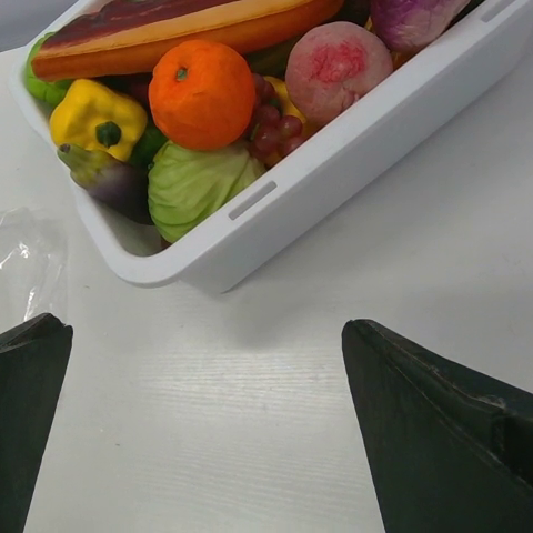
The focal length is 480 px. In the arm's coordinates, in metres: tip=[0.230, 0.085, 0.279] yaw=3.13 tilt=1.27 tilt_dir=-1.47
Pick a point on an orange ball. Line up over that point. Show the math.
Orange ball: at (203, 94)
Where the gripper would land: (325, 405)
Offset right in the picture ≈ -0.035 m
Offset up in the picture ≈ 0.171 m
Picture right, in the arm's axes = (cos(yaw), sin(yaw)) = (cos(3.13), sin(3.13)) = (-1.000, 0.012)
Picture up, in the arm's axes = (-sin(yaw), cos(yaw)) = (-0.012, -1.000)
Move = offset right * picture right + offset up * picture up = -0.035 * (-1.000, 0.012) + 0.171 * (-0.012, -1.000) = (0.033, -0.171) m
Target = tip + move = (0.230, 0.085) + (0.033, -0.171) = (0.263, -0.086) m
Length of the move = sqrt(0.033^2 + (-0.171)^2) = 0.174 m
Lined up to begin with (within 0.02 m)? 0.174 >= 0.02, so no
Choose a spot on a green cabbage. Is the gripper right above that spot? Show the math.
Green cabbage: at (197, 178)
Where the gripper would land: (325, 405)
Offset right in the picture ≈ -0.062 m
Offset up in the picture ≈ 0.147 m
Picture right, in the arm's axes = (cos(yaw), sin(yaw)) = (cos(3.13), sin(3.13)) = (-1.000, 0.012)
Picture up, in the arm's axes = (-sin(yaw), cos(yaw)) = (-0.012, -1.000)
Move = offset right * picture right + offset up * picture up = -0.062 * (-1.000, 0.012) + 0.147 * (-0.012, -1.000) = (0.060, -0.148) m
Target = tip + move = (0.230, 0.085) + (0.060, -0.148) = (0.290, -0.063) m
Length of the move = sqrt(0.060^2 + (-0.148)^2) = 0.160 m
Lined up (within 0.02 m)? 0.160 >= 0.02, so no
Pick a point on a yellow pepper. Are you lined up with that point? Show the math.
Yellow pepper: at (99, 119)
Where the gripper would land: (325, 405)
Offset right in the picture ≈ -0.140 m
Offset up in the picture ≈ 0.210 m
Picture right, in the arm's axes = (cos(yaw), sin(yaw)) = (cos(3.13), sin(3.13)) = (-1.000, 0.012)
Picture up, in the arm's axes = (-sin(yaw), cos(yaw)) = (-0.012, -1.000)
Move = offset right * picture right + offset up * picture up = -0.140 * (-1.000, 0.012) + 0.210 * (-0.012, -1.000) = (0.137, -0.212) m
Target = tip + move = (0.230, 0.085) + (0.137, -0.212) = (0.367, -0.127) m
Length of the move = sqrt(0.137^2 + (-0.212)^2) = 0.252 m
Lined up (within 0.02 m)? 0.252 >= 0.02, so no
